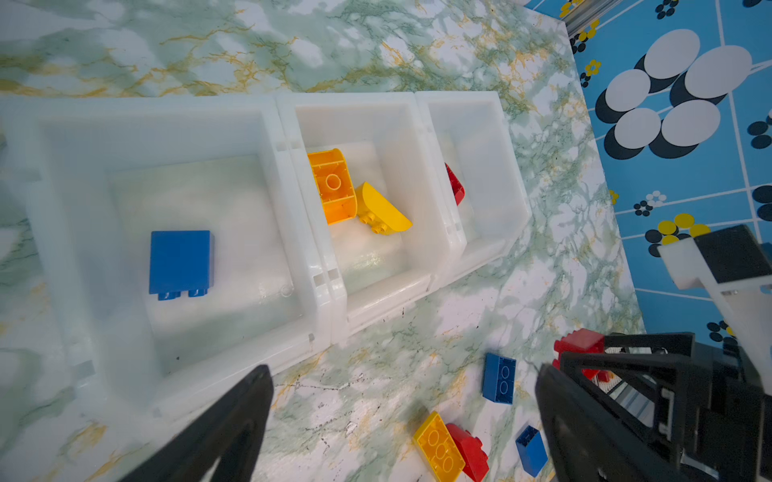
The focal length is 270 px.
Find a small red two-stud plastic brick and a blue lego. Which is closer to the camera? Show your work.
Small red two-stud plastic brick: at (470, 446), depth ≈ 27.8 cm
Blue lego: at (181, 250), depth ≈ 18.4 cm
Comparison: 18.4 < 27.8
Closer: blue lego
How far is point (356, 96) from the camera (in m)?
0.22
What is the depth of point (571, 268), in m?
0.47
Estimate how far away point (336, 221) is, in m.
0.25
